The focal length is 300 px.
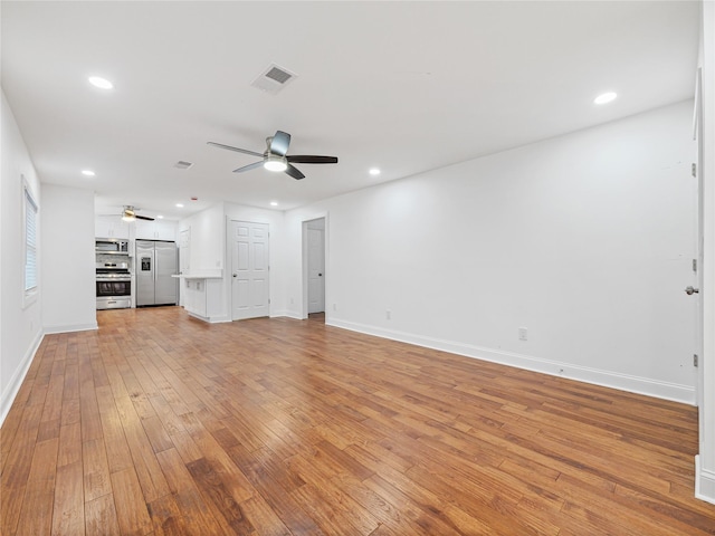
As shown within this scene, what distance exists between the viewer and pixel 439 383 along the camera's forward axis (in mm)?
2975

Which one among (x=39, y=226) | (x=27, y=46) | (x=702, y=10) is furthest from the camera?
(x=39, y=226)

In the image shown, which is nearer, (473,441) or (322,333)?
(473,441)

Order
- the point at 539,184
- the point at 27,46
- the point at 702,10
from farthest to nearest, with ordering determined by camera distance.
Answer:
the point at 539,184 → the point at 27,46 → the point at 702,10

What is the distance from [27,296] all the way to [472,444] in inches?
196

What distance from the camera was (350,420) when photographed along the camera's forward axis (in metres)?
2.26

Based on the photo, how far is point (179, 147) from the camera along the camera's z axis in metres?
3.54

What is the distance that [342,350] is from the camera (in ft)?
13.7

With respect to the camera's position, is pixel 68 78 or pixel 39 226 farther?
pixel 39 226

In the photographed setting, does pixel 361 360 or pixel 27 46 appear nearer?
pixel 27 46

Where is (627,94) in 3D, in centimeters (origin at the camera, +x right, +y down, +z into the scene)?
(218, -140, 245)

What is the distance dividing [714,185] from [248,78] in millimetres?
2830

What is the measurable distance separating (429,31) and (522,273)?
263cm

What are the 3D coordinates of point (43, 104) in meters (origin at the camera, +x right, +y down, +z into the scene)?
(-2.69, -1.40, 2.59)

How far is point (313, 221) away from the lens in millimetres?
7176

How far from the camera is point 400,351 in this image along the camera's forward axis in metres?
4.13

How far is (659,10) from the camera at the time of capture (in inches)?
65.5

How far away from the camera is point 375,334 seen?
507 centimetres

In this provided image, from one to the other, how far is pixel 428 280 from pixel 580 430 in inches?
98.3

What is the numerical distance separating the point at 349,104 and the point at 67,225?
5.80 m

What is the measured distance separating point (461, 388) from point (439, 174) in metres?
2.80

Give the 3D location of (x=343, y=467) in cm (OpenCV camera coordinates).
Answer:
(-8, 113, 172)

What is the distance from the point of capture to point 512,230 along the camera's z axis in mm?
3525
